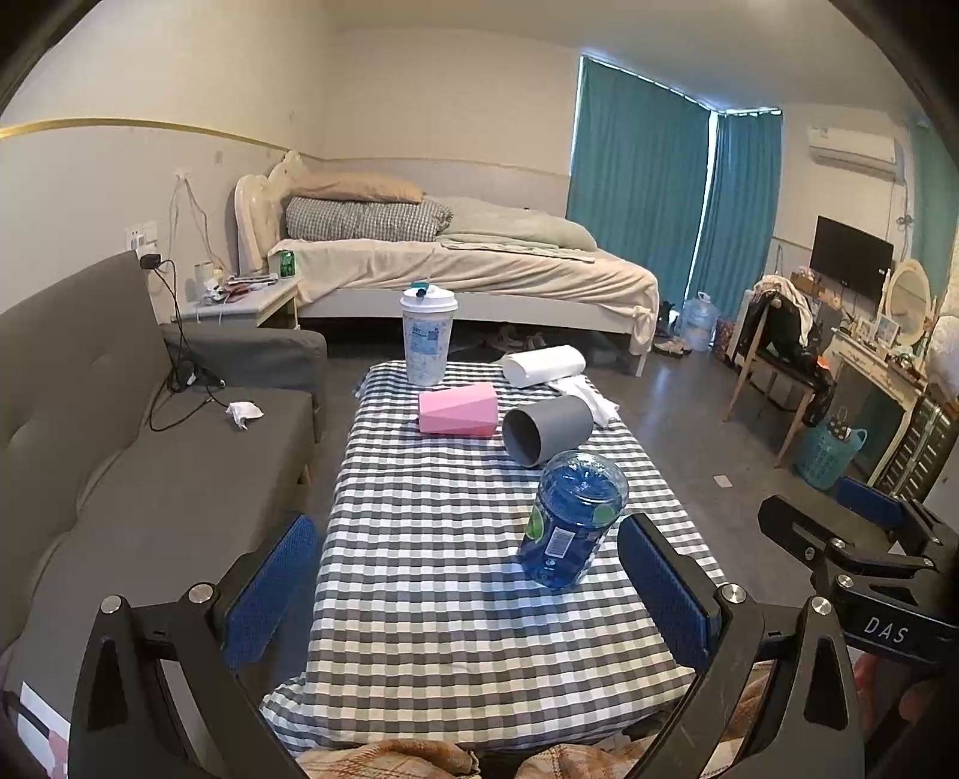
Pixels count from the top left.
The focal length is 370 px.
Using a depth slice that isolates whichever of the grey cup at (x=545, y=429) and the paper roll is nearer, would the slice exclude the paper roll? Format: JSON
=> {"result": "yes"}
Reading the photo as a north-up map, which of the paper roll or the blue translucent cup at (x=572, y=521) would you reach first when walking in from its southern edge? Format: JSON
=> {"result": "the blue translucent cup"}
